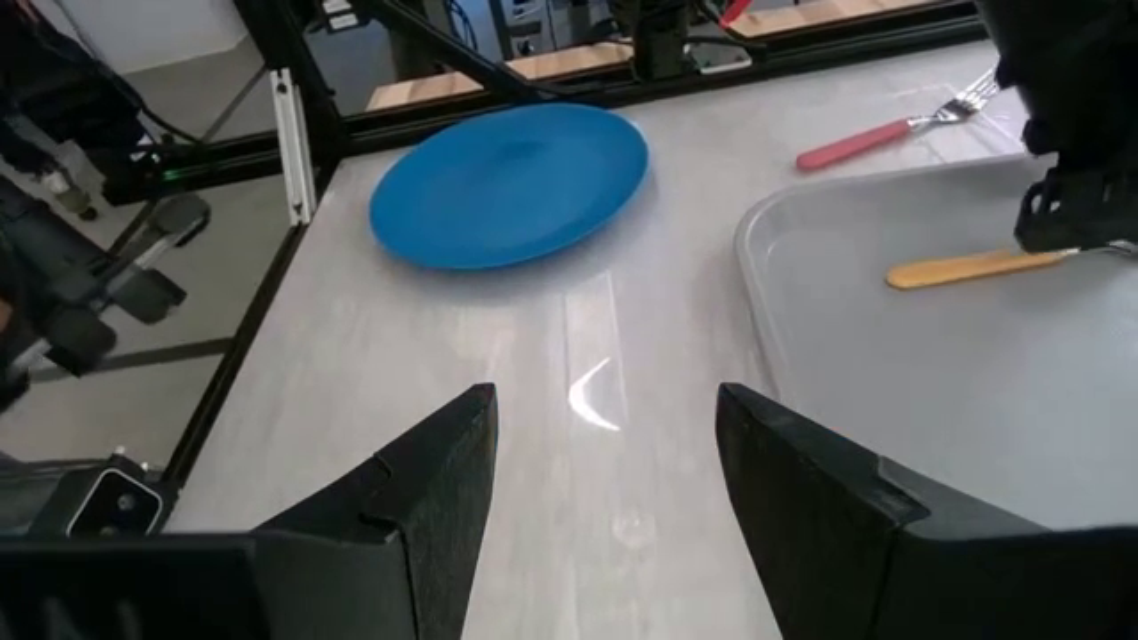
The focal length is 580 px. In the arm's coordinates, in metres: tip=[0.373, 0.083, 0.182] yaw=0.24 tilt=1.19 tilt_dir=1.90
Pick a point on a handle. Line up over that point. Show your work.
Handle: at (968, 267)
Going straight down, the gripper lands: below the picture
Offset right in the picture ≈ 0.204 m
Offset up in the picture ≈ 0.216 m
Picture right, in the arm's axes = (cos(yaw), sin(yaw)) = (cos(0.24), sin(0.24)) = (0.971, 0.238)
Picture up, in the arm's axes = (-sin(yaw), cos(yaw)) = (-0.238, 0.971)
Move = offset right × picture right + offset up × picture up = 0.204 × (0.971, 0.238) + 0.216 × (-0.238, 0.971) = (0.147, 0.258) m
Target = tip + move = (0.373, 0.083) + (0.147, 0.258) = (0.520, 0.341) m
Length of the move = √(0.147² + 0.258²) = 0.297 m
Lined up to begin with (within 0.02 m)? 0.297 ≥ 0.02, so no
